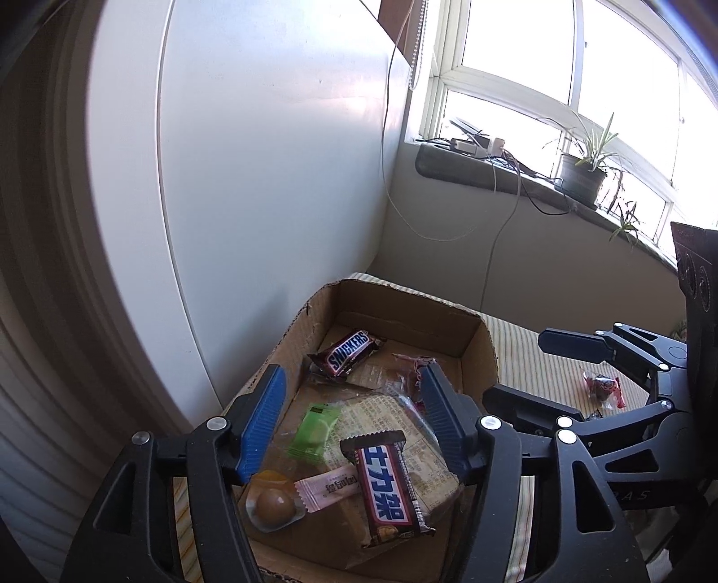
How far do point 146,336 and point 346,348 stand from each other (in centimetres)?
17.3

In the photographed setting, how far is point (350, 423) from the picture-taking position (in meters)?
0.177

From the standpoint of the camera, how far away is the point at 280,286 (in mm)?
268

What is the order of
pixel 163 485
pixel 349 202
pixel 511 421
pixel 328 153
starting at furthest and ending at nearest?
pixel 349 202
pixel 328 153
pixel 511 421
pixel 163 485

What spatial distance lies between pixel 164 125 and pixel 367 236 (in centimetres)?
49.7

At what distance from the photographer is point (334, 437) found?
167mm

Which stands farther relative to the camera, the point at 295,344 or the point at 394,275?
the point at 394,275

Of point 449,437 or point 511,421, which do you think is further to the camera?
point 511,421

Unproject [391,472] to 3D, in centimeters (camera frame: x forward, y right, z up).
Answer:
(12.9, 2.2, -9.6)

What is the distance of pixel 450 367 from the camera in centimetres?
27.9

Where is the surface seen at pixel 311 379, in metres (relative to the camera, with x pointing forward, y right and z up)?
(0.243, -0.038, -0.075)

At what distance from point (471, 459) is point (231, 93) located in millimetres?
201

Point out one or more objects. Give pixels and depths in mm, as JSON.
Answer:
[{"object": "pink packet", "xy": [328, 487], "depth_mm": 132}, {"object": "open cardboard box", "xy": [476, 341], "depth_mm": 260}, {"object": "brown ball", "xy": [269, 507], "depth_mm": 133}, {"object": "light green packet", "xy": [314, 431], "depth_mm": 166}]

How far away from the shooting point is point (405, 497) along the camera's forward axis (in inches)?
4.48

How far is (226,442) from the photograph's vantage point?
2.72 inches

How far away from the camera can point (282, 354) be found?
0.199 meters

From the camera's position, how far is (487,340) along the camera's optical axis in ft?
0.777

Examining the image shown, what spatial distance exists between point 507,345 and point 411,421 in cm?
22.0
